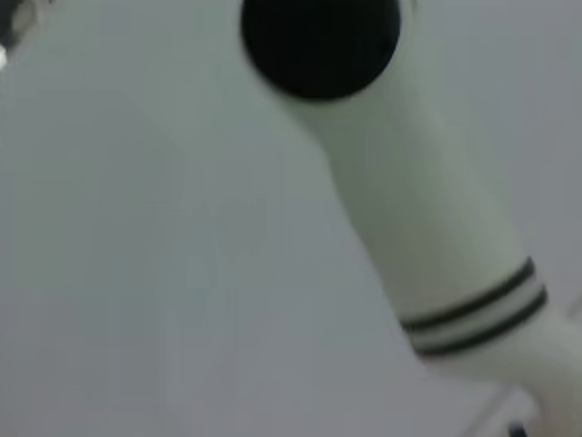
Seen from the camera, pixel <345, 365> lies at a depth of 31.4 inches.
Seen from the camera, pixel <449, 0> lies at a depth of 30.3 inches.
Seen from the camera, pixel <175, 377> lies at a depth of 31.6 inches.
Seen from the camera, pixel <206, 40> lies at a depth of 30.1 inches.
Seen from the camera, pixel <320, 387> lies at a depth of 31.5 inches.
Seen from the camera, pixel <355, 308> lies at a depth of 31.3 inches.
